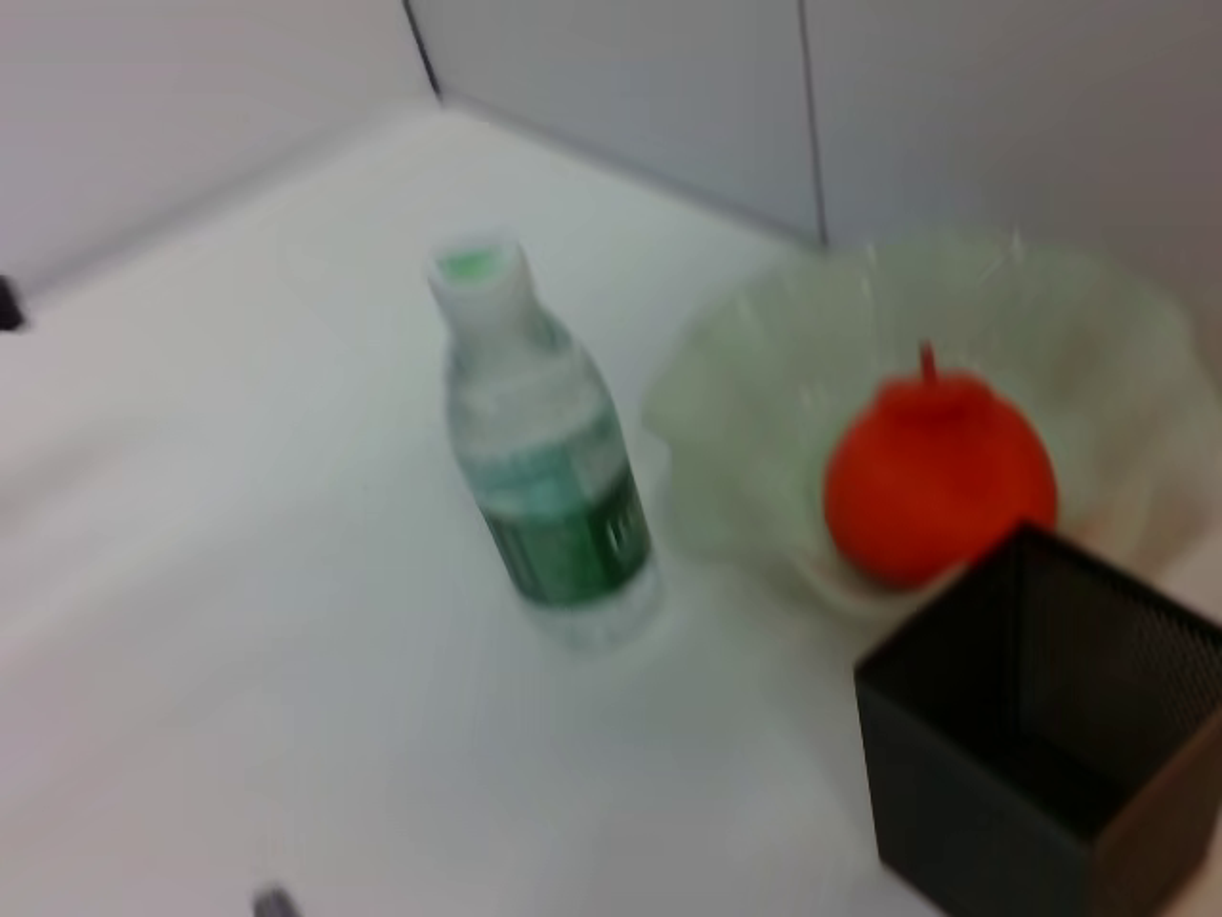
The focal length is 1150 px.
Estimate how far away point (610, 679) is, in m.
0.450
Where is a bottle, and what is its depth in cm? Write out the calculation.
Pixel: (537, 440)
Edge pixels: (466, 475), (614, 408)
Span in the image = √((614 - 466)² + (475 - 408)²) = 162 px
Real span ≈ 5.7 cm
Depth = focal length · real span / span in the image = 1150 · 5.7 / 162 = 40.5 cm
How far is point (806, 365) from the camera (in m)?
0.532
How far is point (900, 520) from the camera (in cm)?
41.9
